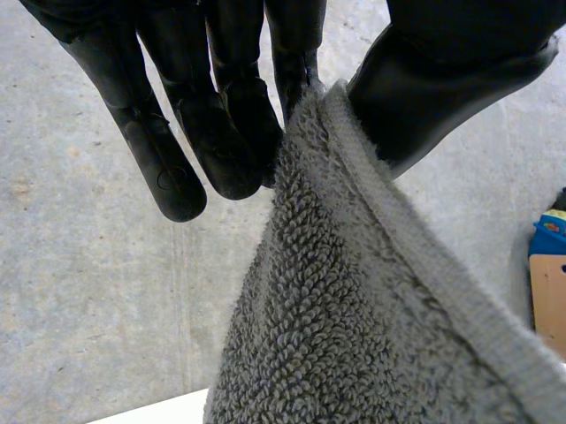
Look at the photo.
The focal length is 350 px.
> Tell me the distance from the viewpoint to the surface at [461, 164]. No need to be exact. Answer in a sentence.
Looking through the camera, the surface at [461, 164] is about 1075 mm away.
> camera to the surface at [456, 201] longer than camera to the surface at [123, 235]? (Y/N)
Y
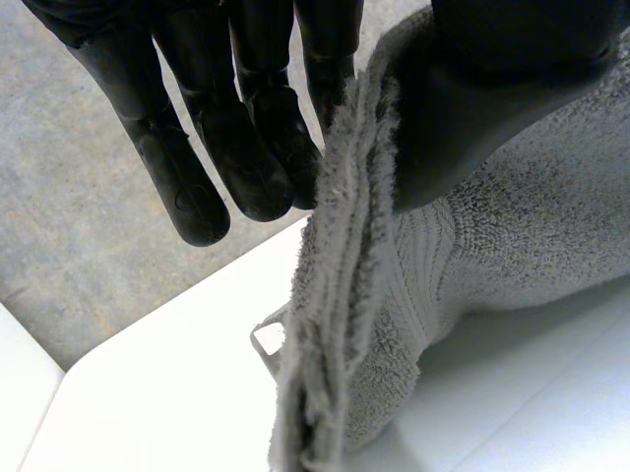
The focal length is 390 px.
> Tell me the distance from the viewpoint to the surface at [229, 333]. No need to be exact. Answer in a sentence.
Looking through the camera, the surface at [229, 333] is about 454 mm away.
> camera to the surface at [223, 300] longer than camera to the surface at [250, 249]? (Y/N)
N
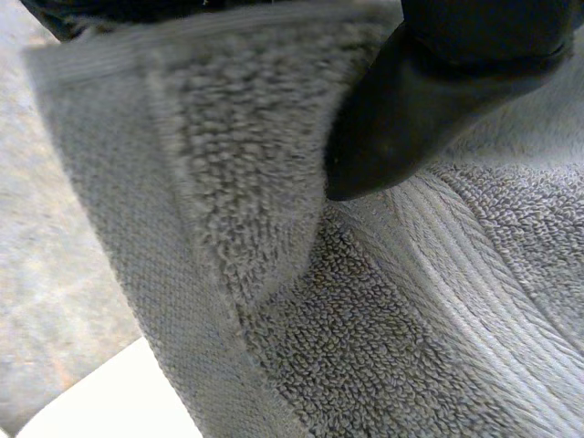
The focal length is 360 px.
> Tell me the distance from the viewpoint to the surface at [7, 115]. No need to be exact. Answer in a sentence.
Looking through the camera, the surface at [7, 115] is about 450 mm away.
